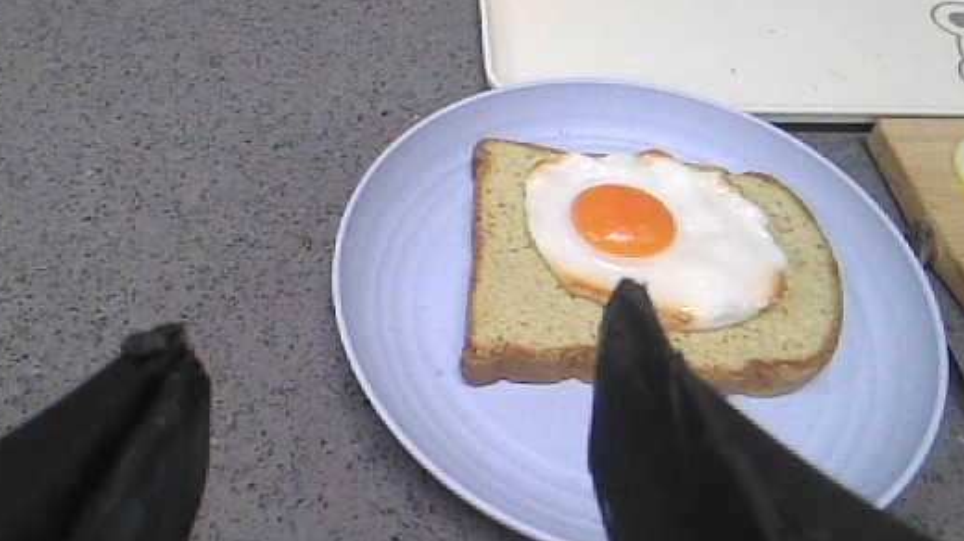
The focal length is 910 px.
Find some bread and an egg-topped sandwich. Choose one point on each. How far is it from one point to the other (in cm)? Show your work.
Bread: pixel (531, 332), depth ≈ 33.4 cm
Egg-topped sandwich: pixel (727, 251), depth ≈ 34.9 cm
Gap in the image plane ≈ 8.2 cm
Depth gap = 34.9 - 33.4 = 1.5 cm
Total distance = √(gap in the image plane² + depth gap²) = √(8.2² + 1.5²) = 8.3 cm
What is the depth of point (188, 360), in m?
0.105
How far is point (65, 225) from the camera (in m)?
0.395
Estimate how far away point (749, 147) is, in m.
0.404
